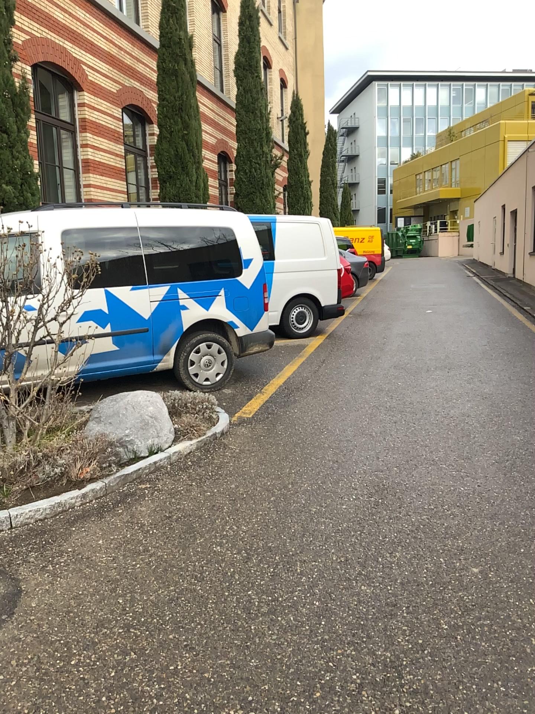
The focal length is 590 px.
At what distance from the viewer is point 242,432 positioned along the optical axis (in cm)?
470

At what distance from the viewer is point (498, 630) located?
2.35 meters

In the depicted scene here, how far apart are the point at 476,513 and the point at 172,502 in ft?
5.71

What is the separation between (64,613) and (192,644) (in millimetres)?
596

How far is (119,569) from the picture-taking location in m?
2.81

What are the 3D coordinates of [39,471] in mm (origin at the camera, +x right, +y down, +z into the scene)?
(-1352, 726, 3527)

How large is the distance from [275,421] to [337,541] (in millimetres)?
1930

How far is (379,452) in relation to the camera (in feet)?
13.8

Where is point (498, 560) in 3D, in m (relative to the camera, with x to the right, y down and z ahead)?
(1.11, 1.01, 2.83)

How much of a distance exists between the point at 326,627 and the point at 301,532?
30.3 inches

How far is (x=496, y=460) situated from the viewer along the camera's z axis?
400 centimetres

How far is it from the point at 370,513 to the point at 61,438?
2001 millimetres

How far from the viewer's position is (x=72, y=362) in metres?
4.09

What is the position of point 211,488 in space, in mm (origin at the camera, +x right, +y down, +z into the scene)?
(-342, 870, 3717)

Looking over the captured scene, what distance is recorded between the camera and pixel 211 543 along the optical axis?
9.94 feet

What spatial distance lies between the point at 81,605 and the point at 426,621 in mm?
1447

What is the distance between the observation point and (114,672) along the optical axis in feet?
7.02

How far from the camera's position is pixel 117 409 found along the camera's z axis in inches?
163
